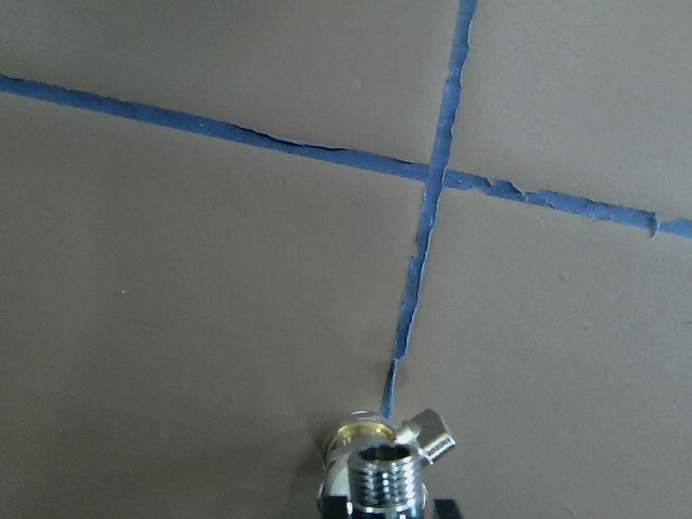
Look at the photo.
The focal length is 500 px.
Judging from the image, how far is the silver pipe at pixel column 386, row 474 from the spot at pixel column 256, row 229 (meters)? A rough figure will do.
about 0.16m
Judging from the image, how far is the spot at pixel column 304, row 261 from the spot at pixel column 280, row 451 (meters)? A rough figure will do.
about 0.10m
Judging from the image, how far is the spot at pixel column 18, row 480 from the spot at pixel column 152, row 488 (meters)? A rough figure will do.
about 0.07m
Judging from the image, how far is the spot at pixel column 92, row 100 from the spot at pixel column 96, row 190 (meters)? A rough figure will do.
about 0.05m
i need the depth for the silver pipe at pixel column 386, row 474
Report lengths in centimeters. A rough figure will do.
about 15cm
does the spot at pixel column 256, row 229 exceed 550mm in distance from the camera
no
